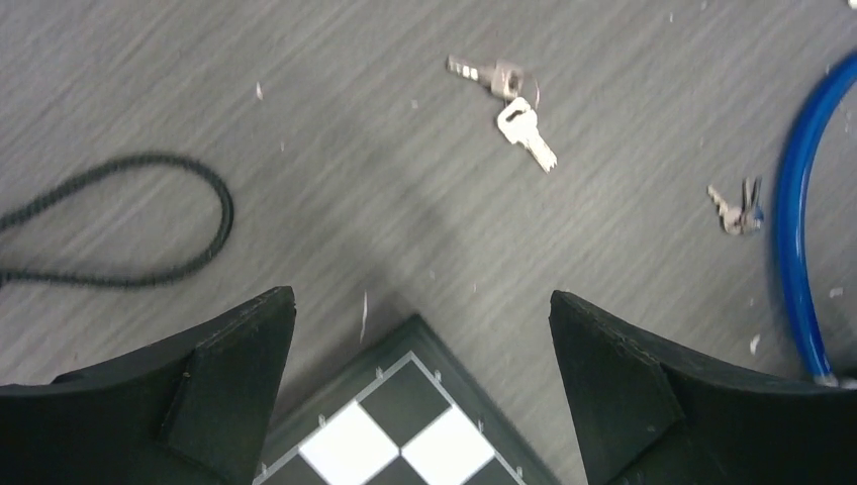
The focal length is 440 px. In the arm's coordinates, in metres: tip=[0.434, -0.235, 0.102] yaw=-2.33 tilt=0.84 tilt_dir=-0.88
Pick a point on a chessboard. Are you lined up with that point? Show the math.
Chessboard: at (400, 424)
Spot straight below the gripper: (399, 272)
Error right in the picture ≈ -0.001 m
Error up in the picture ≈ -0.076 m
Picture right, in the arm's axes = (cos(yaw), sin(yaw)) = (cos(-2.33), sin(-2.33)) = (-0.688, -0.725)
Picture up, in the arm's axes = (-sin(yaw), cos(yaw)) = (0.725, -0.688)
Move = error right × picture right + error up × picture up = -0.001 × (-0.688, -0.725) + (-0.076) × (0.725, -0.688) = (-0.054, 0.053) m
Target = tip + move = (0.434, -0.235) + (-0.054, 0.053) = (0.380, -0.182) m
Length of the move = √((-0.054)² + 0.053²) = 0.076 m
Lined up (within 0.02 m)? 0.076 ≥ 0.02, so no
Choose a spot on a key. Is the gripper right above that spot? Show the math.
Key: at (515, 120)
Spot straight below the gripper: (399, 272)
Error right in the picture ≈ 0.061 m
Error up in the picture ≈ 0.080 m
Picture right, in the arm's axes = (cos(yaw), sin(yaw)) = (cos(-2.33), sin(-2.33)) = (-0.688, -0.725)
Picture up, in the arm's axes = (-sin(yaw), cos(yaw)) = (0.725, -0.688)
Move = error right × picture right + error up × picture up = 0.061 × (-0.688, -0.725) + 0.080 × (0.725, -0.688) = (0.016, -0.099) m
Target = tip + move = (0.434, -0.235) + (0.016, -0.099) = (0.450, -0.334) m
Length of the move = √(0.016² + (-0.099)²) = 0.100 m
Lined up (within 0.02 m)? 0.100 ≥ 0.02, so no
